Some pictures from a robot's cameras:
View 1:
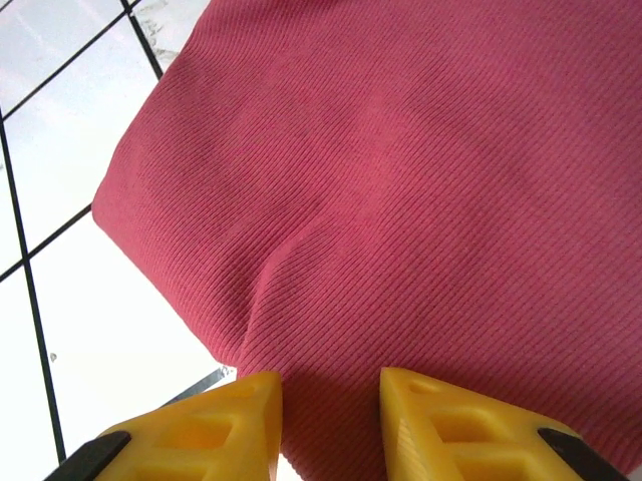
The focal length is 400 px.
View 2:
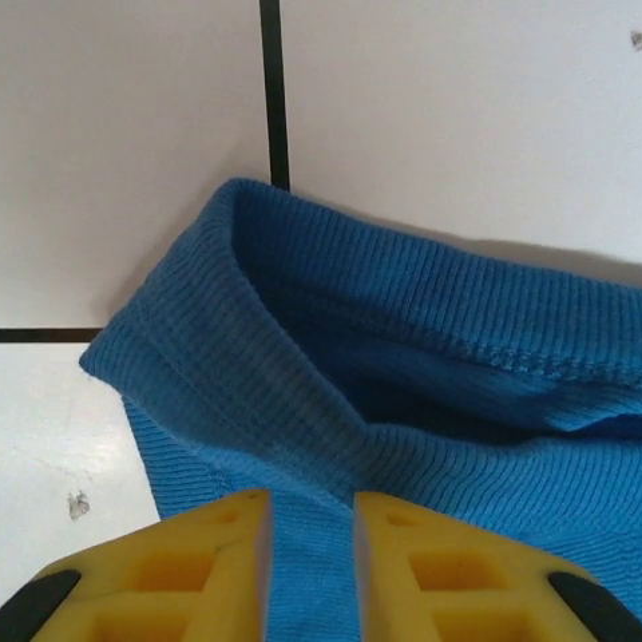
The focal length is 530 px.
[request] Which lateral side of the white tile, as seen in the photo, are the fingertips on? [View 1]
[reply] right
